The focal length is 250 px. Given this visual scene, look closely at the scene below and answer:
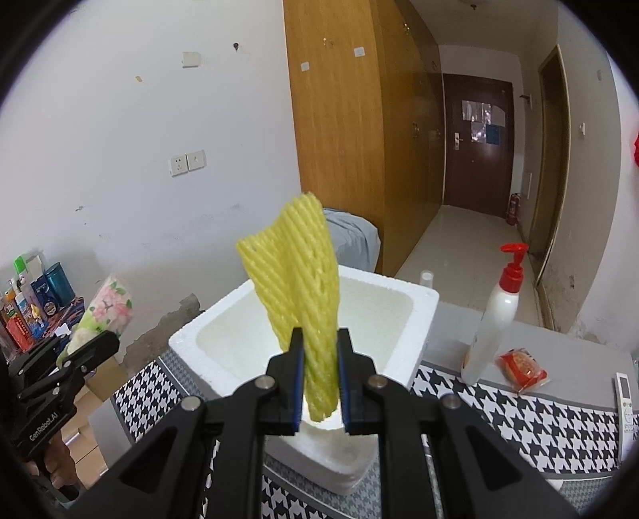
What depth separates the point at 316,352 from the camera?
0.10 meters

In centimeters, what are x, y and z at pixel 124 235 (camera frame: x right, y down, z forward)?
(-79.1, -14.6, 75.1)

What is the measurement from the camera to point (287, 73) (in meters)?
1.14

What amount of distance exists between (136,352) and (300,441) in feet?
3.83

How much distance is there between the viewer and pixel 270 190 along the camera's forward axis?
1.36 metres

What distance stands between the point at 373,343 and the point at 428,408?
0.642ft

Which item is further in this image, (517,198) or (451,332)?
(517,198)

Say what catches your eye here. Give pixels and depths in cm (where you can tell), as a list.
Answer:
- pump bottle (493, 319): 21.7 cm
- yellow foam net sleeve (298, 276)

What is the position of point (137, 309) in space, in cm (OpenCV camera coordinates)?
(-81.9, 17.0, 86.7)

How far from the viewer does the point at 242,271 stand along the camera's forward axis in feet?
4.44

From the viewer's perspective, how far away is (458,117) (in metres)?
2.50

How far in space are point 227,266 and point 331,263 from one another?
124.4 cm

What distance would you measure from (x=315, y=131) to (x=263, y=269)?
1434 mm

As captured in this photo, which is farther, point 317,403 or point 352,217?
point 352,217

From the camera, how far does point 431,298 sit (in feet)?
0.65

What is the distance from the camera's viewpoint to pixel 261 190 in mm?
1306

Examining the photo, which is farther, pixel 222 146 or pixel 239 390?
pixel 222 146

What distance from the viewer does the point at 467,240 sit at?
2.26 m
